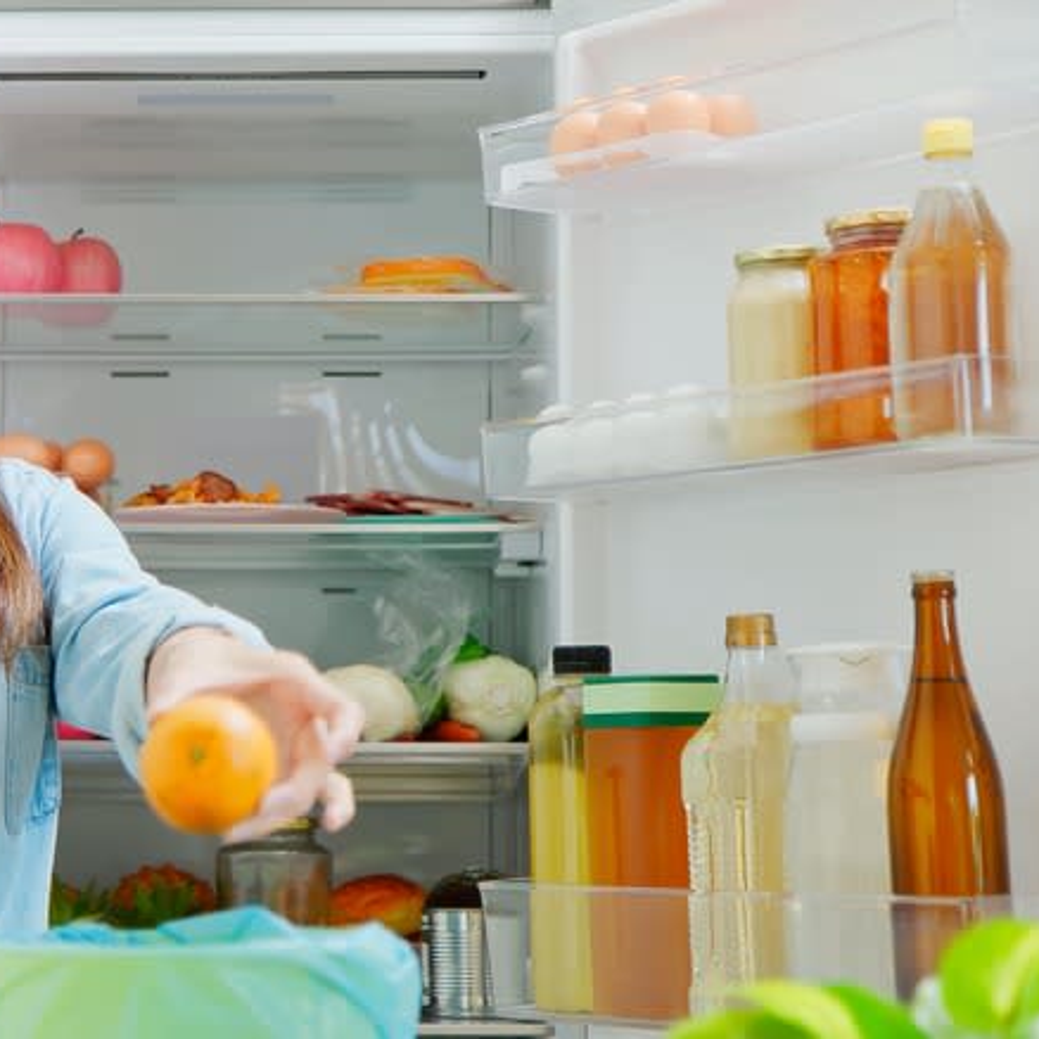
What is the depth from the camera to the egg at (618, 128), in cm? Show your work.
Edge pixels: (621, 99), (621, 163)
True span parallel to the image plane ~ 4.9 cm
Apparent span = 163 - 99 = 64 px
Focal length ~ 4010 px
Depth = focal length * true span / apparent span = 4010 * 4.9 / 64 = 307.0 cm
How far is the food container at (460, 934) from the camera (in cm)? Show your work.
Edge pixels: (463, 869), (455, 1018)
True span parallel to the image plane ~ 13.6 cm
Apparent span = sqrt((463 - 455)**2 + (1018 - 869)**2) = 149 px
Depth = focal length * true span / apparent span = 4010 * 13.6 / 149 = 366.0 cm
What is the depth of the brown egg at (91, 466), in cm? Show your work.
Edge pixels: (88, 437), (88, 494)
True span parallel to the image plane ~ 5.4 cm
Apparent span = 494 - 437 = 57 px
Depth = focal length * true span / apparent span = 4010 * 5.4 / 57 = 379.9 cm
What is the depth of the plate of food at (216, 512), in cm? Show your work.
Edge pixels: (112, 512), (346, 514)
True span parallel to the image plane ~ 21.9 cm
Apparent span = sqrt((346 - 112)**2 + (514 - 512)**2) = 234 px
Depth = focal length * true span / apparent span = 4010 * 21.9 / 234 = 375.3 cm
